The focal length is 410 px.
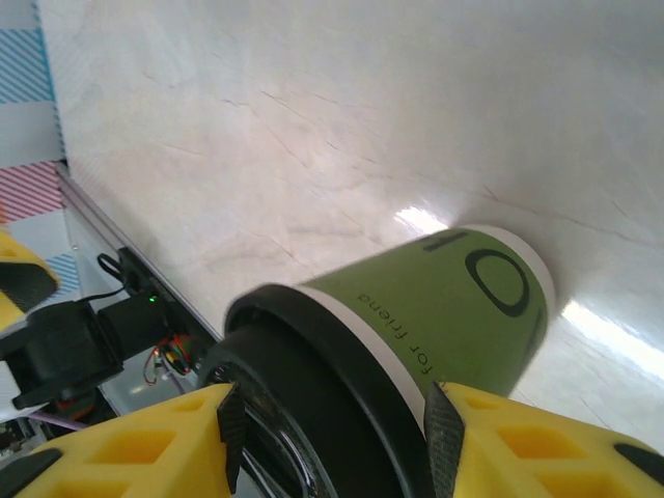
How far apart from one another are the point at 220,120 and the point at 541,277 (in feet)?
0.75

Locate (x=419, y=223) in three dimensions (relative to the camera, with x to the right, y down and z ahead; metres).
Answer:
(0.046, -0.013, 0.203)

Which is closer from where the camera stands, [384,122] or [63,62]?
[384,122]

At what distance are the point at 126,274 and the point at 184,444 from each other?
492 mm

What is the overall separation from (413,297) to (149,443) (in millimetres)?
77

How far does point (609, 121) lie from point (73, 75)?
50.3 centimetres

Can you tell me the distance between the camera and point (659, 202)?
13.6 cm

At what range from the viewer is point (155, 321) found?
0.44 meters

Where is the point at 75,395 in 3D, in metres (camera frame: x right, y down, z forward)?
(-0.235, 0.136, 0.377)

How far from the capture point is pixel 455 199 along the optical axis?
186 millimetres

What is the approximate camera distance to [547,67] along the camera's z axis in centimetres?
14.5

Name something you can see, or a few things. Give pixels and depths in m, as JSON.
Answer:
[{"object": "takeout coffee", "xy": [446, 301], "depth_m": 0.122}]

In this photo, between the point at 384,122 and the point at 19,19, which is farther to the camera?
the point at 19,19

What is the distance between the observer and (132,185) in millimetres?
428

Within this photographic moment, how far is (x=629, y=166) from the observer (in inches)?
5.45

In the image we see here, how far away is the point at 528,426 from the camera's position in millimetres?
69

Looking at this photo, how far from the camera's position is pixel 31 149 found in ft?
1.86

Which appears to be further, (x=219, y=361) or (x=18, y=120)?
(x=18, y=120)
